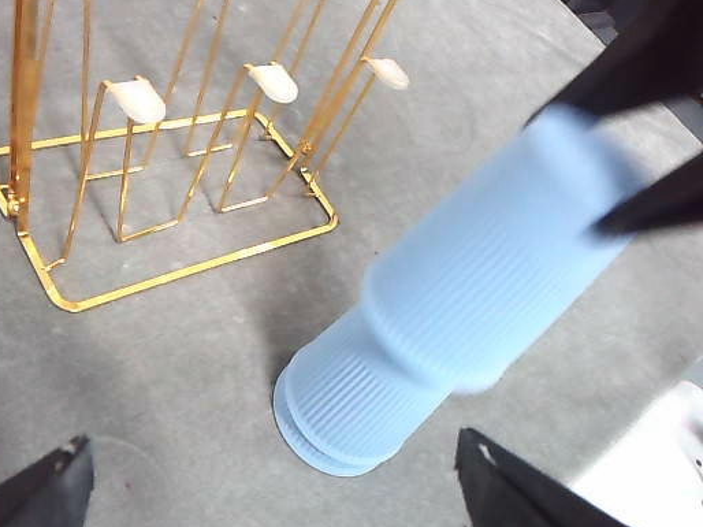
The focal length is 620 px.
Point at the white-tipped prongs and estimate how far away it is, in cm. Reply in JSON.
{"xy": [276, 81], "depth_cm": 32.3}
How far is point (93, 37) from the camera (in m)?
0.511
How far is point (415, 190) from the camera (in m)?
0.558
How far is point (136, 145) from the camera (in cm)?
46.1
